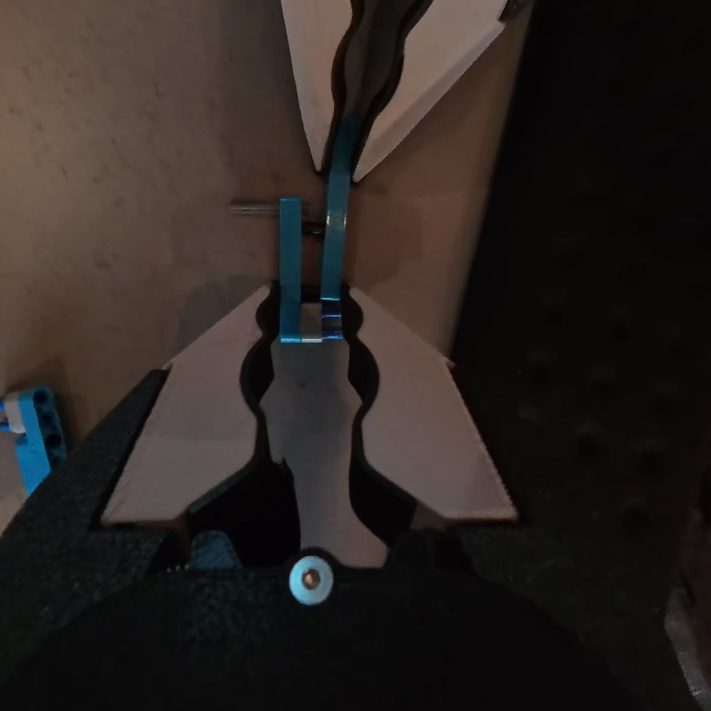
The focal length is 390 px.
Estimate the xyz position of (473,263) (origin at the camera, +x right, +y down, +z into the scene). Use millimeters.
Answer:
(46, -38, 162)

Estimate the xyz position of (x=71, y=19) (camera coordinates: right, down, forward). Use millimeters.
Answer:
(-107, -127, 128)

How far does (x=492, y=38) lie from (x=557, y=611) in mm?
130

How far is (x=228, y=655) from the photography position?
46 mm

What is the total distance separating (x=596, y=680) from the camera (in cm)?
4.9

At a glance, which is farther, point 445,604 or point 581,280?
point 581,280

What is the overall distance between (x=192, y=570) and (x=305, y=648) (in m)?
0.019

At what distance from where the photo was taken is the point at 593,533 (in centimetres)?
6.8

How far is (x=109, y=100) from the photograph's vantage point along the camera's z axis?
133mm

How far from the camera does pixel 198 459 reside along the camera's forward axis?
0.071 metres

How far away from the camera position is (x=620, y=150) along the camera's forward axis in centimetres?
14.7

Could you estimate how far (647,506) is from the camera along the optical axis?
0.160 metres

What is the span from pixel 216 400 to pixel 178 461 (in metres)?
0.016

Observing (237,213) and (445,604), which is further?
(237,213)

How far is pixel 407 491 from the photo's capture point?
0.231ft

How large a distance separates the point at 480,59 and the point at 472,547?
177 millimetres

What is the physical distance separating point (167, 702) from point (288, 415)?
0.115 m

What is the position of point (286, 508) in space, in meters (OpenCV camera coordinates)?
(-0.029, 0.060, 0.160)

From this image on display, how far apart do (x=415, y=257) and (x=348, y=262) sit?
27mm

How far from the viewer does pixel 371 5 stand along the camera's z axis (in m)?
0.146
